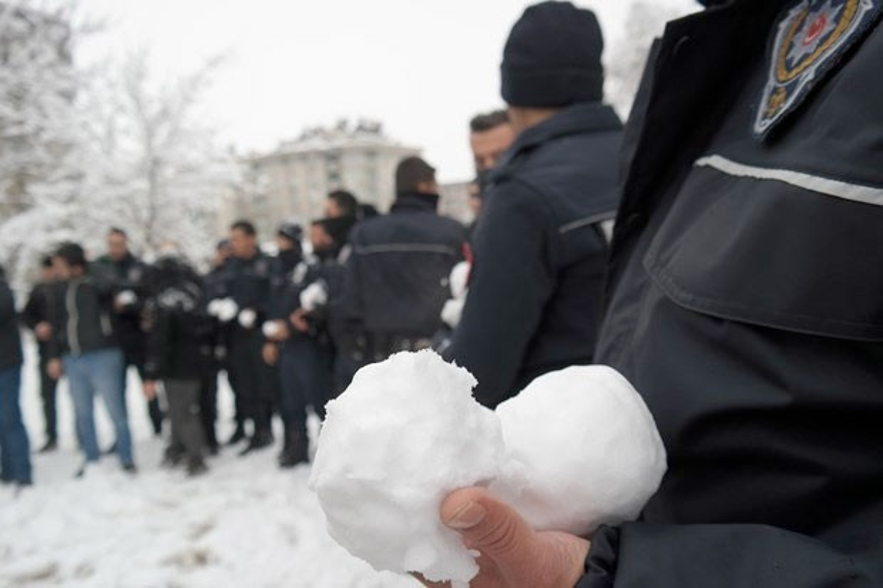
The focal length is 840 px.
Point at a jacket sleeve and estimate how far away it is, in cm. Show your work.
Pixel: (504, 289)
Edges: (484, 403), (524, 187)
Span in pixels = √((524 − 484)² + (403 − 187)²) = 220 px
Actual span ≈ 42.8 cm
Distance from the camera = focal length × actual span ÷ span in pixels = 840 × 42.8 ÷ 220 = 163.4 cm
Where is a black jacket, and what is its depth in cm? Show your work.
Pixel: (540, 255)
Edges: (497, 403), (586, 104)
Span in pixels = √((586 − 497)² + (403 − 104)²) = 312 px
Actual span ≈ 61.5 cm
Distance from the camera = focal length × actual span ÷ span in pixels = 840 × 61.5 ÷ 312 = 165.6 cm
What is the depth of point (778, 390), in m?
0.86
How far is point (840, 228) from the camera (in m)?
0.82
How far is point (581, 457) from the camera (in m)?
0.90
